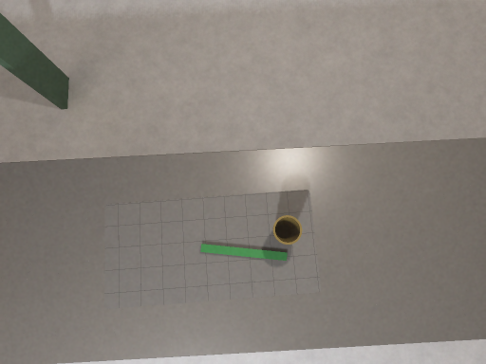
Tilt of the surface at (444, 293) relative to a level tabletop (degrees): 0
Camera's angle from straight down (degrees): 11
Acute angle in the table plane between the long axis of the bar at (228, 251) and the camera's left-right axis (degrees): 6
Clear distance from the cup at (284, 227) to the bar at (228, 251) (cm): 3.0
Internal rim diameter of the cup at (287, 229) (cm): 6.1
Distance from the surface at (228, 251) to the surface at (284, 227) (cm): 16.4
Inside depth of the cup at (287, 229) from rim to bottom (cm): 8.9
